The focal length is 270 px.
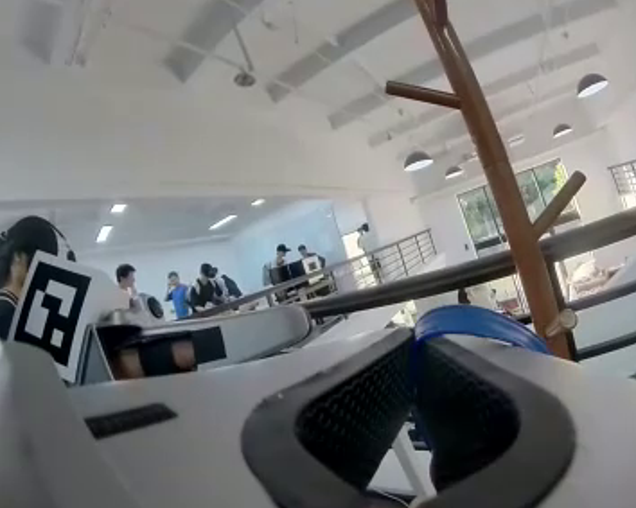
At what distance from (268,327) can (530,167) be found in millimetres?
6750

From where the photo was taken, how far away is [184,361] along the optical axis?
0.520 feet

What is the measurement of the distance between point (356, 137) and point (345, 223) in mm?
1765

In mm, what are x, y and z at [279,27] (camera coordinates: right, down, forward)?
(-613, -2409, 2509)

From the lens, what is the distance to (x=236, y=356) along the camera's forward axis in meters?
0.17

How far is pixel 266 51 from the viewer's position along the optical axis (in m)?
2.87

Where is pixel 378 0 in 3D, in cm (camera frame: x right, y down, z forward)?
(44.4, -278.7, 222.6)

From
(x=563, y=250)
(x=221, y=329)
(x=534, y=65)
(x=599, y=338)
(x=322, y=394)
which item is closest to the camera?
(x=322, y=394)

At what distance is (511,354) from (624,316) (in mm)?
2675

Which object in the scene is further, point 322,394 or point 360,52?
point 360,52

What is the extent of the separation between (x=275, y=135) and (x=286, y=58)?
1.42m

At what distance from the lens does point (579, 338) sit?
157.5 centimetres

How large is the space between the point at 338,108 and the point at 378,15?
6.111ft

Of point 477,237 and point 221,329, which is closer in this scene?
point 221,329

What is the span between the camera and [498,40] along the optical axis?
8.559 feet

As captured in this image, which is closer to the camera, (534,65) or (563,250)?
(563,250)

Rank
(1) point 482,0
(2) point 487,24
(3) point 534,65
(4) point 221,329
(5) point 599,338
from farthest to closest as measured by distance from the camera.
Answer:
1. (3) point 534,65
2. (2) point 487,24
3. (1) point 482,0
4. (5) point 599,338
5. (4) point 221,329

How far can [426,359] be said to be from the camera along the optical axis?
0.10 m

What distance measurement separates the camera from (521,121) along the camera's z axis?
14.102 ft

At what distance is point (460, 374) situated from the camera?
0.247ft

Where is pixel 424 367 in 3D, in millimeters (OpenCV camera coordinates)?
(38, 45, 97)

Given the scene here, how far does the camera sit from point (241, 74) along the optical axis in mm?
2258

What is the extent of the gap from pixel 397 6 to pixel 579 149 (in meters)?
4.89
